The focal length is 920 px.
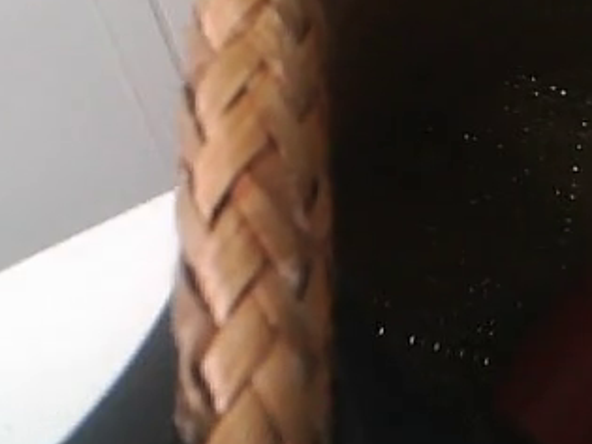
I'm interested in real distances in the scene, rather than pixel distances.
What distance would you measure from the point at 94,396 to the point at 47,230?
176mm

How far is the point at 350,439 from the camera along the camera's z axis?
83 millimetres

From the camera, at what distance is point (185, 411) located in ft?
0.264

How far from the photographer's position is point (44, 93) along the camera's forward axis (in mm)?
611

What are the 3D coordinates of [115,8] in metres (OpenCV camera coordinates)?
(-0.119, -0.140, 0.595)

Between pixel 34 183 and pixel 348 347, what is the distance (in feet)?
1.898

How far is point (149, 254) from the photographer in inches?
24.41

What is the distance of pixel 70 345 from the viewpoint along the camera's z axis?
56.8cm

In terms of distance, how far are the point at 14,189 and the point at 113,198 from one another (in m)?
0.072

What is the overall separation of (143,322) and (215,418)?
1.632ft

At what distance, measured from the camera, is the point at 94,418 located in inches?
3.37

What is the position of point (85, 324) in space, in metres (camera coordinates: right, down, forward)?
(-0.130, 0.063, 0.579)

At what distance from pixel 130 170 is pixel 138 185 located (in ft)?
0.047

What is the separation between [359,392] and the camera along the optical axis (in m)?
0.090

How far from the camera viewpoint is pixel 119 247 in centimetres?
63.5

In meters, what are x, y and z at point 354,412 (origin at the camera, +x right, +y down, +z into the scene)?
(0.005, 0.017, 0.087)

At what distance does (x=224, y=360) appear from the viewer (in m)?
0.077
